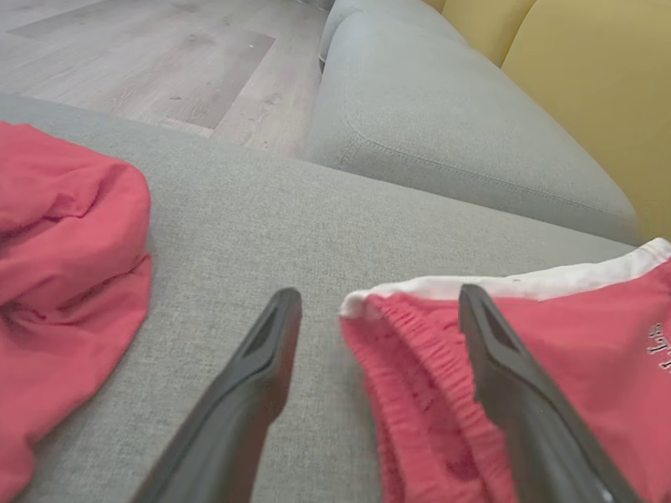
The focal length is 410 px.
Prompt: Need the closer of the spot at pixel (0, 276) and the spot at pixel (436, 205) to the camera.
Response: The spot at pixel (0, 276)

Prompt: Depth-wise, the spot at pixel (652, 408) or the spot at pixel (584, 175): which comes first?
Response: The spot at pixel (652, 408)

Prompt: Checking: how far is the spot at pixel (335, 11) from my camera right now? I need it in m. Round it.
Response: About 1.67 metres

